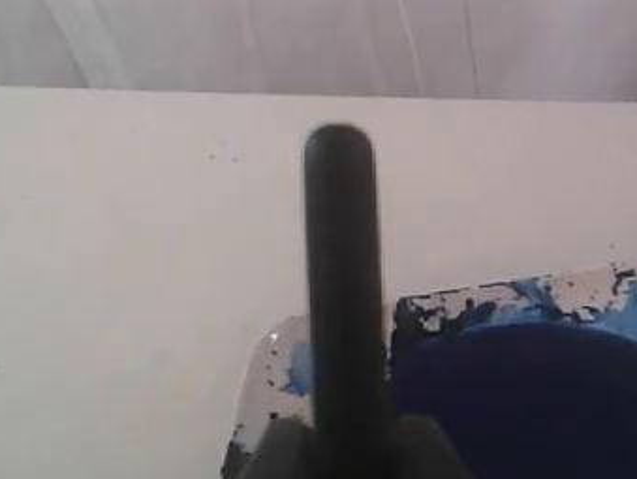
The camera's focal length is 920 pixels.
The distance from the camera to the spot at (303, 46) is 79.3 cm.
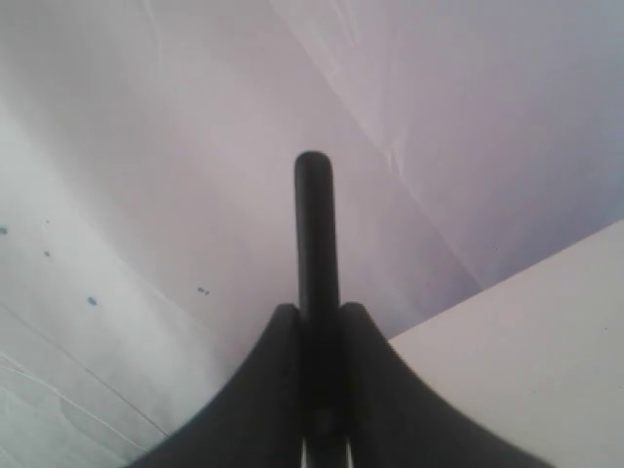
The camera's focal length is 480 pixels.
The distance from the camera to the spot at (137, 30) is 36.0 cm.
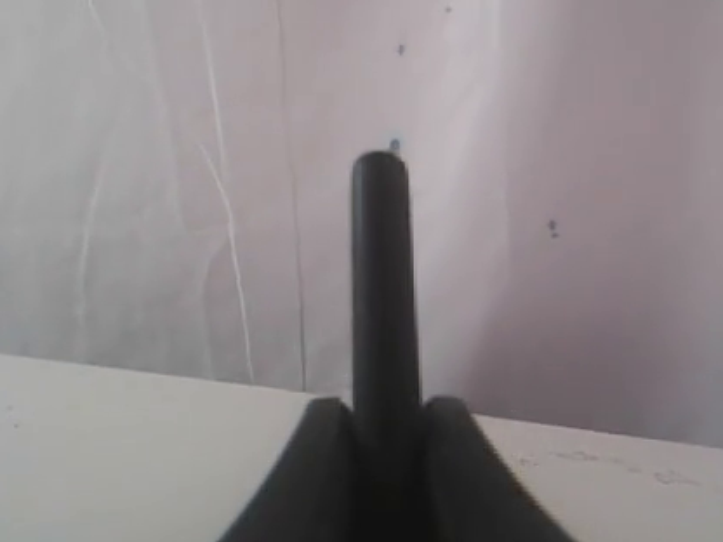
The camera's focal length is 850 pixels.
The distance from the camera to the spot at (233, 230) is 65.9 cm.
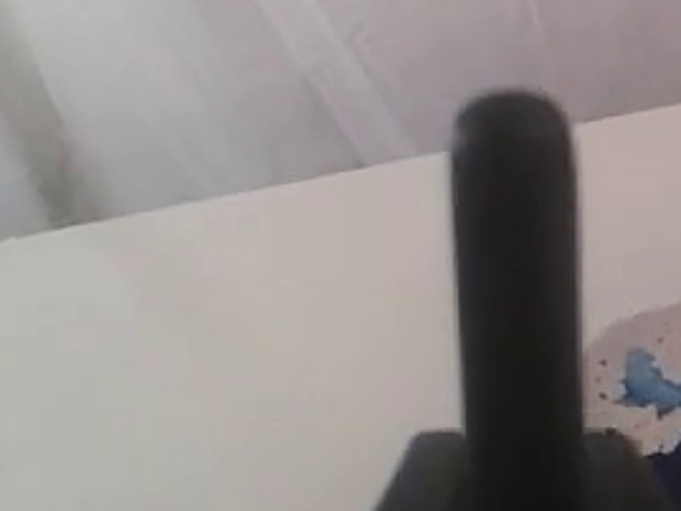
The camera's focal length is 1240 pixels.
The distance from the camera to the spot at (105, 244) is 107.6 cm.
